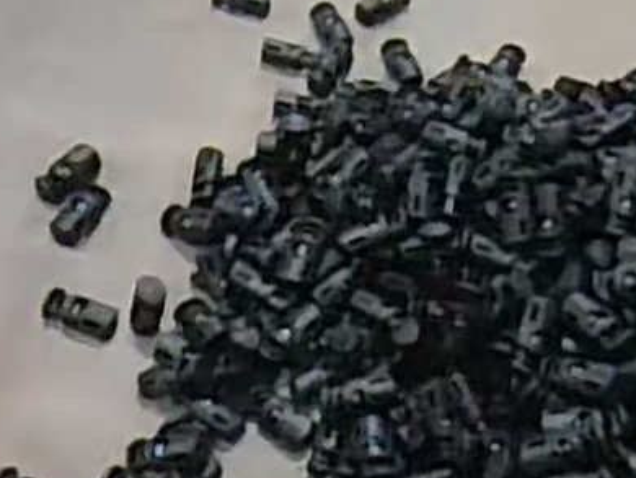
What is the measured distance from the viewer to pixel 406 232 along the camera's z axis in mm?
462

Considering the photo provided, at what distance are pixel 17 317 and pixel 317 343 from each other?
11.4 centimetres

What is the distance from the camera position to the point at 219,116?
53.4 centimetres

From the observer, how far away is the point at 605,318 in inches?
16.10

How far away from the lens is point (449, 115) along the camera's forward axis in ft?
1.635

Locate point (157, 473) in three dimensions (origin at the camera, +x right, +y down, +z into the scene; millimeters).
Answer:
(-54, 80, 423)

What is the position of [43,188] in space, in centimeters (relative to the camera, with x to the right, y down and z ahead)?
(-11.0, -2.0, 50.2)

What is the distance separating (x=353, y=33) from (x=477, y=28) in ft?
0.195

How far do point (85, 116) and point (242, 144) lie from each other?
0.069m

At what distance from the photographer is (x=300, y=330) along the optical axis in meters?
0.452

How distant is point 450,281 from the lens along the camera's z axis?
45.7cm

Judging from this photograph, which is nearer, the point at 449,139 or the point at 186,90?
the point at 449,139

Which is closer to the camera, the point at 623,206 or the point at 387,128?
the point at 623,206

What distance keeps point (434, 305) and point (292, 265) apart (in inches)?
2.18

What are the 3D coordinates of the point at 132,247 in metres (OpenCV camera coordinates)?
(-0.072, 0.003, 0.490)

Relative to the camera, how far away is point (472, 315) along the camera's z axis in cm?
44.7

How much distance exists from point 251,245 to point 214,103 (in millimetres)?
96

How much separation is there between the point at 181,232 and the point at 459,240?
0.361 feet

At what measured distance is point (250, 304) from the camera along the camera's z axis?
0.465 meters

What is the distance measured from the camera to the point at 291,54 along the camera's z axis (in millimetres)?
561

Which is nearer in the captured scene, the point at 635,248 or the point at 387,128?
the point at 635,248

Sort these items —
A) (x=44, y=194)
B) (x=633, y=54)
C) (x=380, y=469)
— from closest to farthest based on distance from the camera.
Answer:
(x=380, y=469)
(x=44, y=194)
(x=633, y=54)

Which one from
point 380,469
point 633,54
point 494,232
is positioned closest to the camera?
point 380,469
